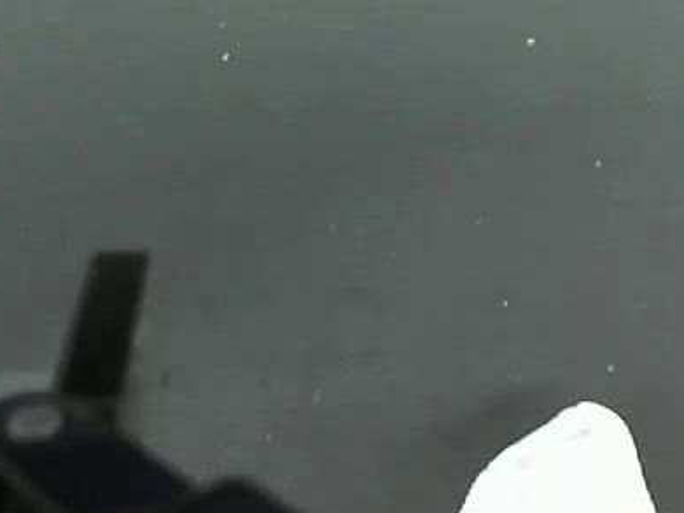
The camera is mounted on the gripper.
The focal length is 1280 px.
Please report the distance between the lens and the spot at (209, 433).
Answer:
Approx. 57.4 centimetres.
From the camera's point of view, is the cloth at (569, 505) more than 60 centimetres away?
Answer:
No.
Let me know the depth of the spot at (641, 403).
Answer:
Approx. 57.8 centimetres.
